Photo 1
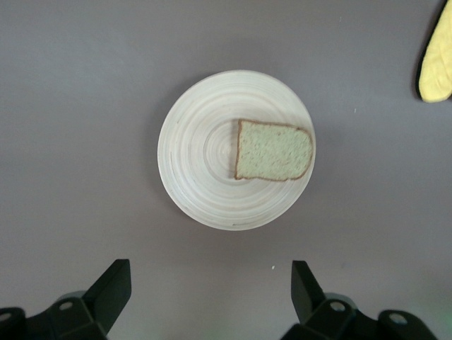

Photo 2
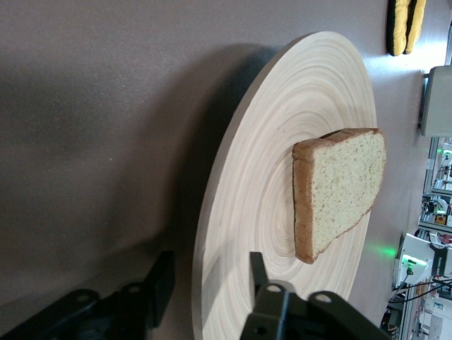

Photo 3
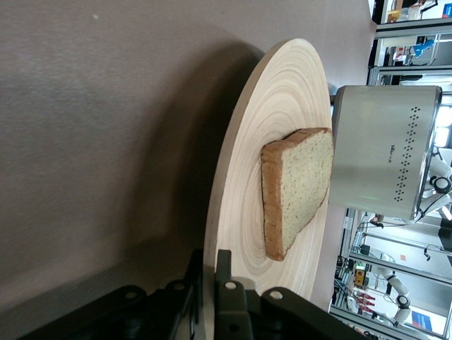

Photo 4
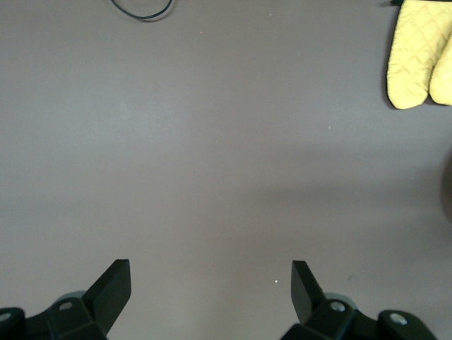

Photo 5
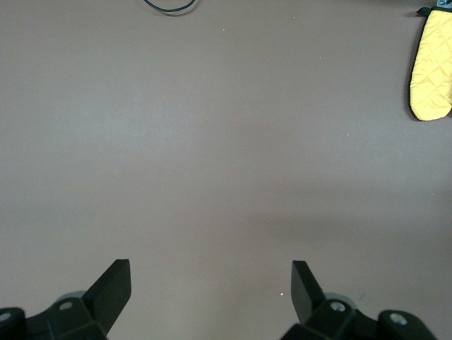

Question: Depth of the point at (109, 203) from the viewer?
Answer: Seen from the camera, the point at (109, 203) lies at a depth of 24.2 in.

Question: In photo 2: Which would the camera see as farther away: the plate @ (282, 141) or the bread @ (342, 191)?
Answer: In terms of distance to the camera, between the plate @ (282, 141) and the bread @ (342, 191) the larger belongs to the bread.

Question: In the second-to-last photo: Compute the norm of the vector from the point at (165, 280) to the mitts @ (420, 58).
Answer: The point at (165, 280) and the mitts @ (420, 58) are 30.9 in apart.

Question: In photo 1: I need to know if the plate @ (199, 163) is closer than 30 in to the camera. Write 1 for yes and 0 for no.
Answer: 1

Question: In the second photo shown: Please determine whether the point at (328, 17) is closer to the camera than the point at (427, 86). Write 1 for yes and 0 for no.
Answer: 1

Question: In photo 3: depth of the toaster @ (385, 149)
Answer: By my estimate, the toaster @ (385, 149) is 18.5 in from the camera.

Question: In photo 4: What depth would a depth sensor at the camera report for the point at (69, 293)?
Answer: Relative to the camera, the point at (69, 293) sits at a depth of 26.2 in.

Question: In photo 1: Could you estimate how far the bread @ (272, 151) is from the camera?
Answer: Looking through the camera, the bread @ (272, 151) is about 20.3 in away.

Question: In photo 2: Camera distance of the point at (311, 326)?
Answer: From the lens, the point at (311, 326) is about 4.1 in away.

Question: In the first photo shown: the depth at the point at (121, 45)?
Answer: The point at (121, 45) appears at a camera distance of 18.1 in.

